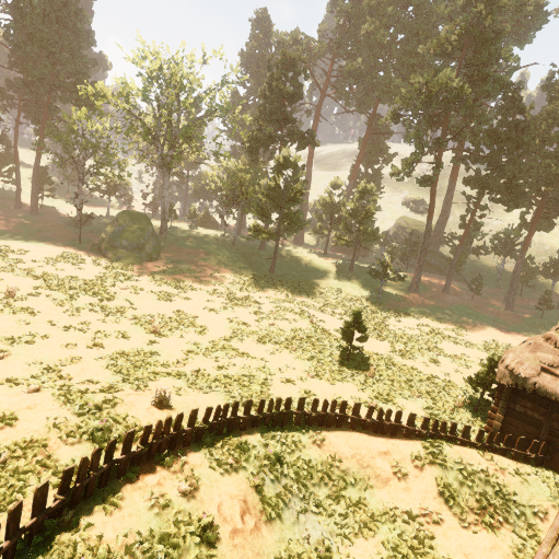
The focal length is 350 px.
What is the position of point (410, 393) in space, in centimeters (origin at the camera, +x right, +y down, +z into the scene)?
(730, 628, 1978)

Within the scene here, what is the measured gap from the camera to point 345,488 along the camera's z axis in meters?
13.6

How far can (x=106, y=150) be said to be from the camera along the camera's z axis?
132ft

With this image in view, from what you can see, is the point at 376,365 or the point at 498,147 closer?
the point at 376,365

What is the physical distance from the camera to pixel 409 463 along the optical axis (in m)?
14.7

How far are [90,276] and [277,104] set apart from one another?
28799 millimetres

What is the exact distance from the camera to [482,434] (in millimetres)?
15639

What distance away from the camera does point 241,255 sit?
1718 inches

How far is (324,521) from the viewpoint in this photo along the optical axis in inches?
487

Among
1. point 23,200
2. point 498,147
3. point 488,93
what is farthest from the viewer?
point 23,200

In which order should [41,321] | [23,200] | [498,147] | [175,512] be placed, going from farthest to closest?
[23,200] > [498,147] > [41,321] > [175,512]

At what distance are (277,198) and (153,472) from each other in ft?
106

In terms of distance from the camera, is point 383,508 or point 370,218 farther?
point 370,218

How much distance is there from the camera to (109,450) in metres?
9.28

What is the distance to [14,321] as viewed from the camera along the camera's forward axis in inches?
741

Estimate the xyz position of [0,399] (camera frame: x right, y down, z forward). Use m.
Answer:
(-8.76, 3.75, 11.32)

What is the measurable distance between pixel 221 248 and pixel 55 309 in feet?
78.4

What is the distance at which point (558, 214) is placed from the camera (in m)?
43.2

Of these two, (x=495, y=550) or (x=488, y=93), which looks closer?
(x=495, y=550)

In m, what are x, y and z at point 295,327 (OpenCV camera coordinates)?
(1.27, 3.67, 27.35)

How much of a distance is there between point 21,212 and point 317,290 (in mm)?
41225

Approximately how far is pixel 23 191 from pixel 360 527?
224 feet

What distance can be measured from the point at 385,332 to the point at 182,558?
24.0 m
